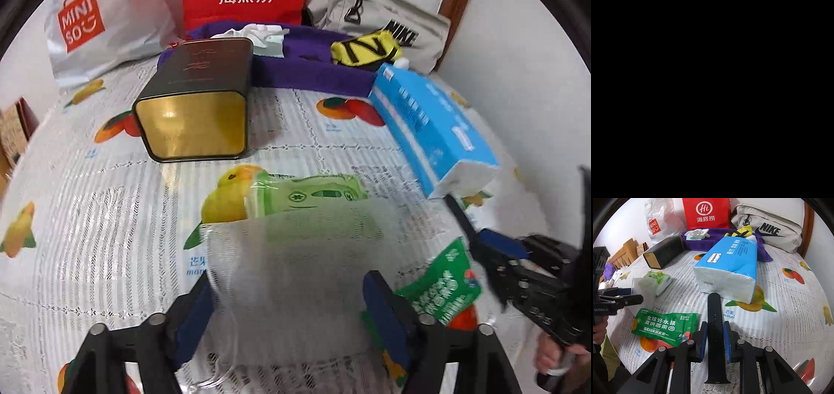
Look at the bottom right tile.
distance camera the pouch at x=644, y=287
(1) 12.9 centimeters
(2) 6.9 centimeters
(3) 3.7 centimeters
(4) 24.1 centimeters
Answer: 1
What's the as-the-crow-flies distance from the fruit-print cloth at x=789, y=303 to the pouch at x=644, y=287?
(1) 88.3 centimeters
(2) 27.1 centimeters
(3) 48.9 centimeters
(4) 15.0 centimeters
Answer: 2
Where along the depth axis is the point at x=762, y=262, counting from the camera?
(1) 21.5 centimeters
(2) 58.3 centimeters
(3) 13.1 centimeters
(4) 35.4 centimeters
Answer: 1
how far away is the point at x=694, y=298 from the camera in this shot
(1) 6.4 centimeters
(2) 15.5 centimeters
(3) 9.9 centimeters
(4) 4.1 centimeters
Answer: 2
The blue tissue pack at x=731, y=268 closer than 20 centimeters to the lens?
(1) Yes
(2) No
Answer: 1
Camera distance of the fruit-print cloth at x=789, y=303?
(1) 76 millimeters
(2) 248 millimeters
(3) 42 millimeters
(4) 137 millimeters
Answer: 4
